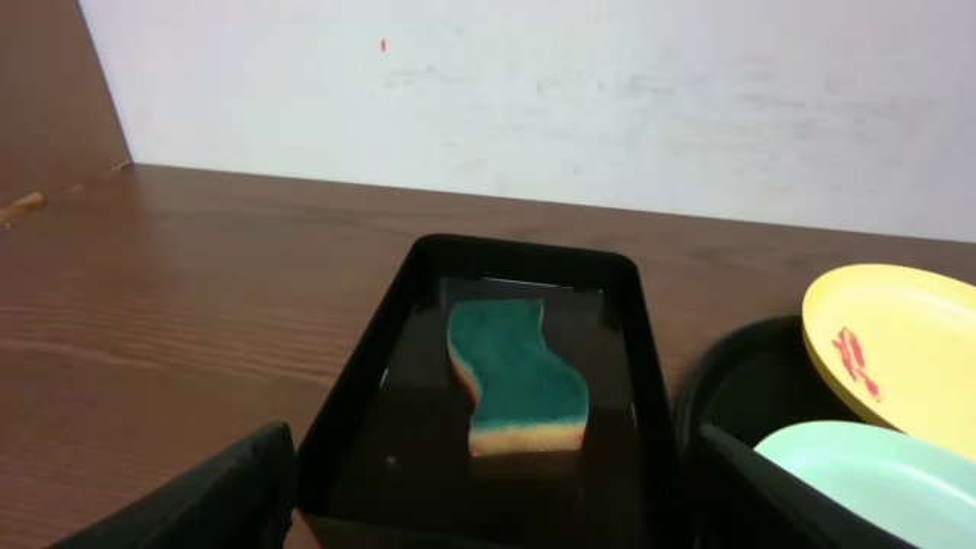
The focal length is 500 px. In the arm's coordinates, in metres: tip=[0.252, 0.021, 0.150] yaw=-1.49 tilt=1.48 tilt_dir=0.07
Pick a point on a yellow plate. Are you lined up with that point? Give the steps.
Yellow plate: at (900, 334)
Spot straight below the gripper: below the picture
Offset right in the picture ~ 0.323 m
Offset up in the picture ~ 0.232 m
Picture right, in the arm's axes = (cos(yaw), sin(yaw)) = (cos(-1.49), sin(-1.49)) = (0.081, -0.997)
Picture up, in the arm's axes = (-sin(yaw), cos(yaw)) = (0.997, 0.081)
Move = offset right * picture right + offset up * picture up = 0.323 * (0.081, -0.997) + 0.232 * (0.997, 0.081) = (0.257, -0.303) m
Goal = tip + move = (0.252, 0.021) + (0.257, -0.303) = (0.509, -0.282) m
Length of the move = sqrt(0.257**2 + (-0.303)**2) = 0.397 m
Lined up (within 0.02 m)? 0.397 >= 0.02, so no
